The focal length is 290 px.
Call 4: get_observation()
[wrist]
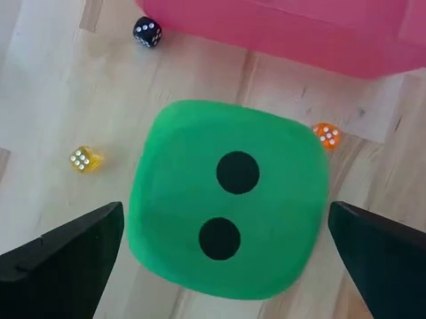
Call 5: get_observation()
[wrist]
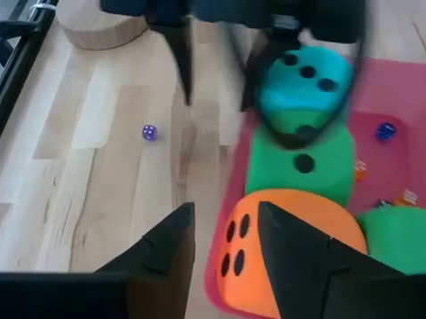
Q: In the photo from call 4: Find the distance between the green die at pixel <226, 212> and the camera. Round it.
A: 4 in from the camera.
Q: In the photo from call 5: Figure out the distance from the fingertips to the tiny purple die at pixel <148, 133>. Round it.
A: About 9 in from the tiny purple die at pixel <148, 133>.
